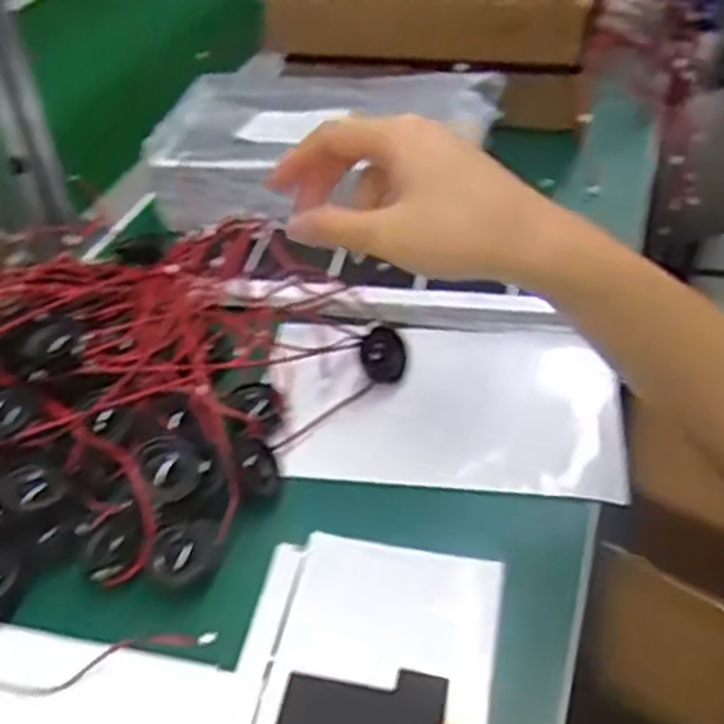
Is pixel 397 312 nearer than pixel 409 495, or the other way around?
pixel 409 495

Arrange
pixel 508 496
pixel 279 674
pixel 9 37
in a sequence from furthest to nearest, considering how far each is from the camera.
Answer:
pixel 9 37 → pixel 508 496 → pixel 279 674

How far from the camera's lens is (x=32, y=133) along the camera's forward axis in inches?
19.59

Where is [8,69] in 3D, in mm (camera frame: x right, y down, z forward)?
(-202, -167, 478)

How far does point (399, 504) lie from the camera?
389 mm

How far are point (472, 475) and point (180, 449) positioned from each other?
0.136 metres

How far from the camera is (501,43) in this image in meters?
0.632

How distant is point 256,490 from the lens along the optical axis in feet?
1.247

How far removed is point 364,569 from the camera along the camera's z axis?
1.188ft

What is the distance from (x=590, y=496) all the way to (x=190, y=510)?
179 millimetres

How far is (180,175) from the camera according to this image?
0.561 m

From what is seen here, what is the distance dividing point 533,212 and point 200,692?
8.65 inches

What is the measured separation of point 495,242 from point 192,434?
0.531ft

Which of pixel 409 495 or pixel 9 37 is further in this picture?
pixel 9 37

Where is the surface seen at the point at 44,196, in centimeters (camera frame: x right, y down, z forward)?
(-19.6, -10.2, 51.5)

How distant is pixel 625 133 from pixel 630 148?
13 millimetres

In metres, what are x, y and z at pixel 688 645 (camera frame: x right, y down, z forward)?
(0.301, 0.264, 0.799)

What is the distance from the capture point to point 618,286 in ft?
1.116

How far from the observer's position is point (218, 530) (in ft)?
1.184

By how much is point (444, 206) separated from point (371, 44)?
408mm

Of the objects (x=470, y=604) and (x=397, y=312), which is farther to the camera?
(x=397, y=312)

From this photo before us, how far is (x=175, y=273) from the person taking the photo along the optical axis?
47.8 cm

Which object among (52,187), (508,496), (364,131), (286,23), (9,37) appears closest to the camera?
(364,131)
